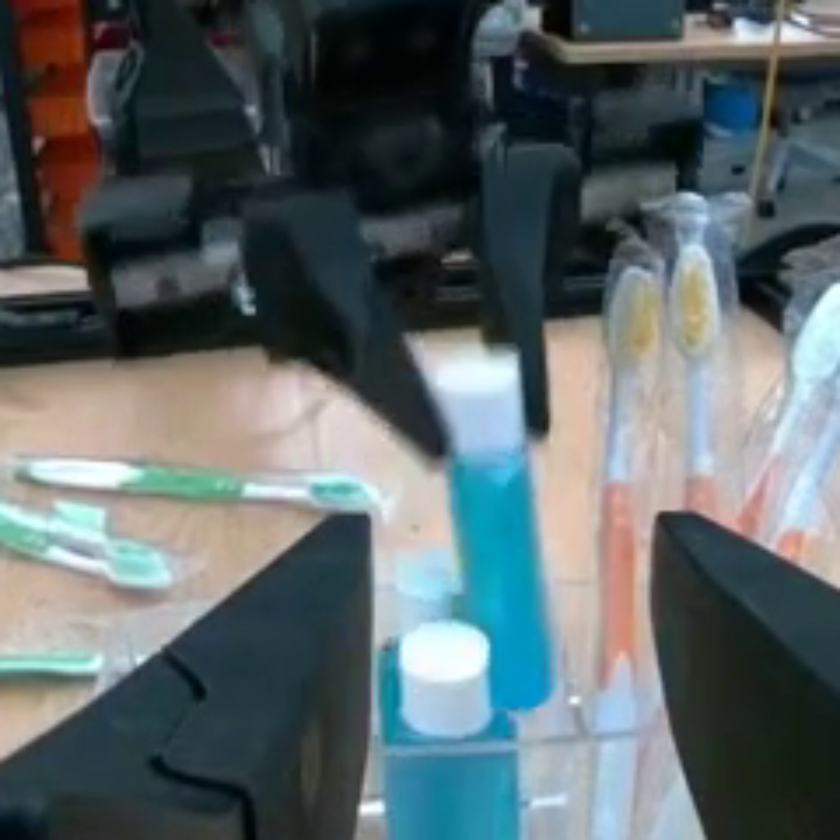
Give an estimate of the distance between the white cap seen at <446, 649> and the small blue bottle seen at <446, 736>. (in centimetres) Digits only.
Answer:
2.1
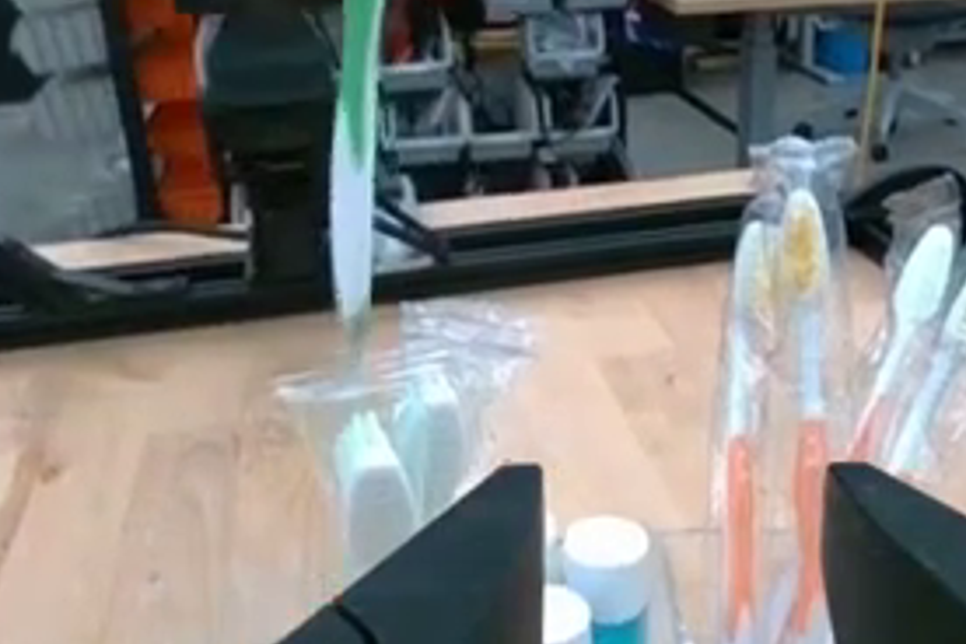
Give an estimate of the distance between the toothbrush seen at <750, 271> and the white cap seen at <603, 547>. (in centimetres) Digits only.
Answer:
9.6
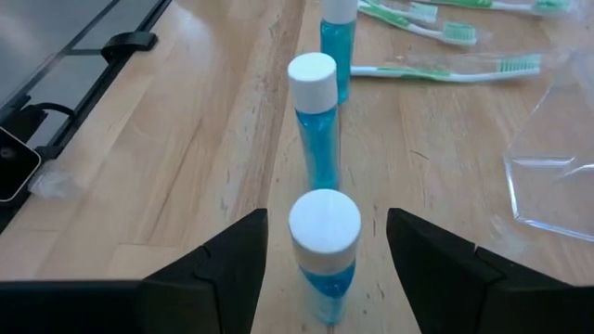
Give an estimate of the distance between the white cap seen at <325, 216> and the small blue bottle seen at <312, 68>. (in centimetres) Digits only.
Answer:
7.5
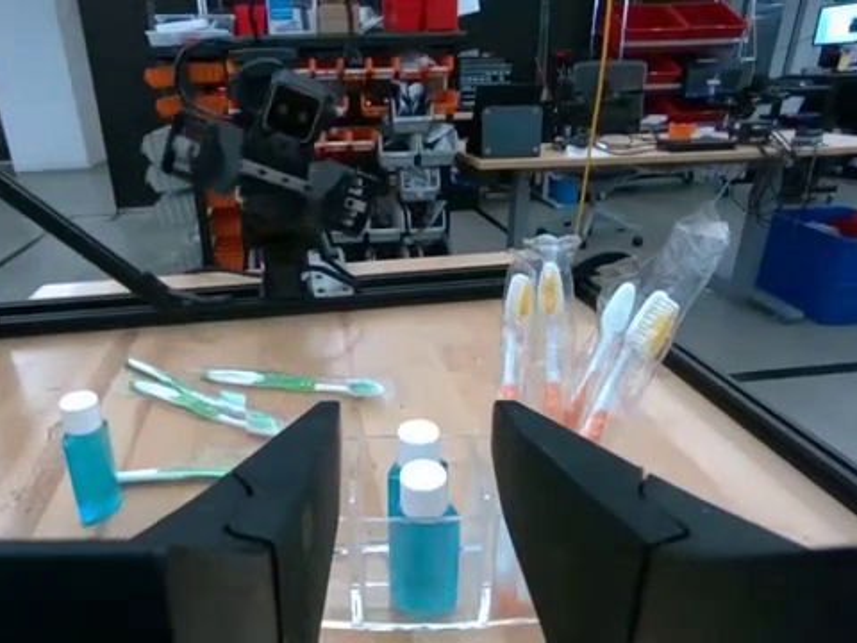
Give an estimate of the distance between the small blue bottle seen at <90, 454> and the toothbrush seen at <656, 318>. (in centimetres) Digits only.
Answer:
34.3
